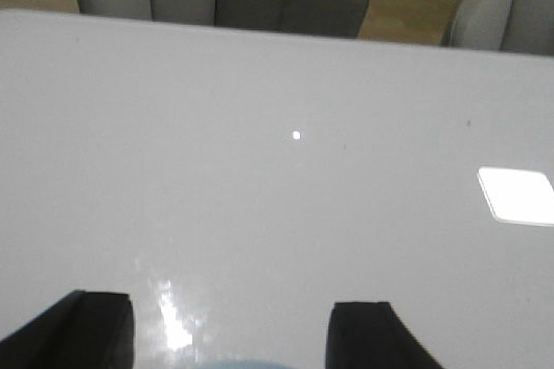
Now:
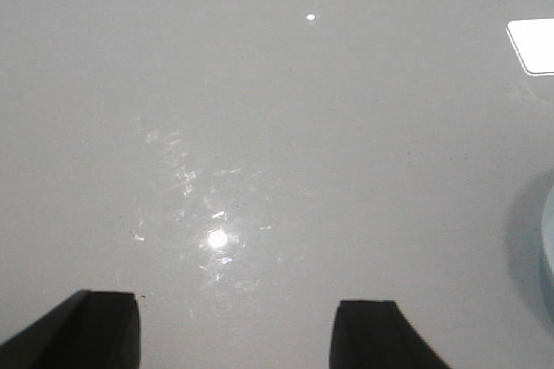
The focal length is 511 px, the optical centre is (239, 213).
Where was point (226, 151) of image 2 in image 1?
[218, 318]
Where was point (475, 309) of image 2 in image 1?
out of view
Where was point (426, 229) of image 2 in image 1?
out of view
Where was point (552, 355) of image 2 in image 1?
out of view
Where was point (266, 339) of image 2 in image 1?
out of view
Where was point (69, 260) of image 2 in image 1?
out of view
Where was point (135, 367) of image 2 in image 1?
on the gripper
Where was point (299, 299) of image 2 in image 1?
out of view
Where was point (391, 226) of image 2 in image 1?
out of view
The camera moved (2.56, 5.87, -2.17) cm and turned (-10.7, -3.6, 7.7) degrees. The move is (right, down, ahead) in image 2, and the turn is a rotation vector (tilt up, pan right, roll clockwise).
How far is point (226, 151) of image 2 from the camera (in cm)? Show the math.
Match in image 1: (218, 318)
Lens distortion: small
Without the rotation = (218, 318) rotated by (10.7, 3.6, -7.7) degrees = (258, 221)
Shift in y = 221 - 151 = 70 px
Pixels from centre = 221 - 213 = 8 px
Depth = (focal length * move down - pixels from centre * move ahead) / shift = (511 * 5.87 - 8 * (-2.17)) / 70 = (2999.57 - (-17.36)) / 70 = 3016.93 / 70 = 43.1 cm
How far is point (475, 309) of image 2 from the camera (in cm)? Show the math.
Match in image 1: out of view, so can't triangulate
Depth by eye: about 34.2 cm
